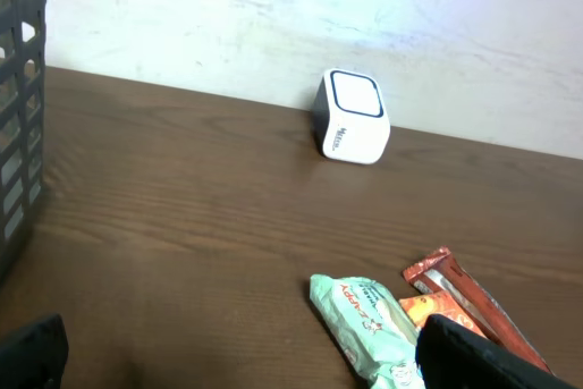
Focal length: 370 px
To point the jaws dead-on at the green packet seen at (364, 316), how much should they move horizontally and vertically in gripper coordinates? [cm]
9.0cm right and 11.5cm down.
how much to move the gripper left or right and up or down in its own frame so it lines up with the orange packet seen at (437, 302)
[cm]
16.5cm right and 13.4cm down.
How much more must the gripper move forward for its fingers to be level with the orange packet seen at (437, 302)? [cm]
16.8cm.
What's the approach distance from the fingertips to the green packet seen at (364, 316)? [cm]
13.0cm.
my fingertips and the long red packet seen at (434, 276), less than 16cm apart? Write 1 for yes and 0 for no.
0
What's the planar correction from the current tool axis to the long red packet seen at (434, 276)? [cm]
18.2cm right and 13.6cm down.
